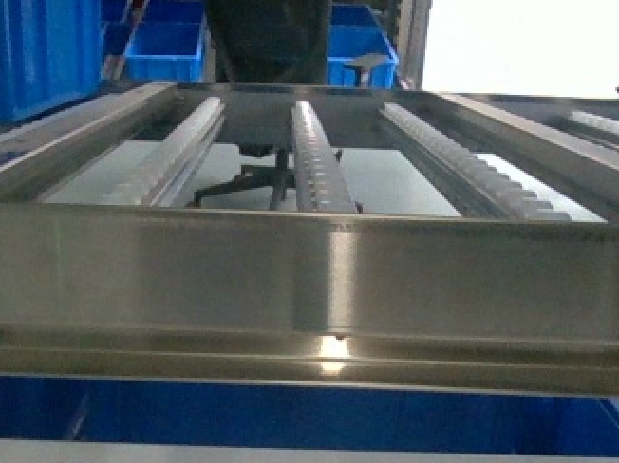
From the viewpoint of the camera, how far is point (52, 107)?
3.501 feet

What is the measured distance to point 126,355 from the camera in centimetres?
41.2

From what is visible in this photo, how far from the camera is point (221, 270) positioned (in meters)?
0.405

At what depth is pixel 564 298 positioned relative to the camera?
1.355 feet

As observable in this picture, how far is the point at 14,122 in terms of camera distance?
0.916 metres

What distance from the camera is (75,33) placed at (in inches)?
44.67

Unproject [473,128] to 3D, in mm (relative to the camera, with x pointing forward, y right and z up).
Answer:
(1036, 215, 133)

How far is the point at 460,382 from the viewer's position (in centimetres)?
43.3

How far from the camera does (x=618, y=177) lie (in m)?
0.626

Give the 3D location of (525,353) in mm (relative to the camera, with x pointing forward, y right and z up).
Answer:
(442, 125, -72)

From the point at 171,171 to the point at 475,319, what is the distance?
38.6 cm

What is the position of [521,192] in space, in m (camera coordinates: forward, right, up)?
(0.605, 0.163, 0.028)

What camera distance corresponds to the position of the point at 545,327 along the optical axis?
416 mm
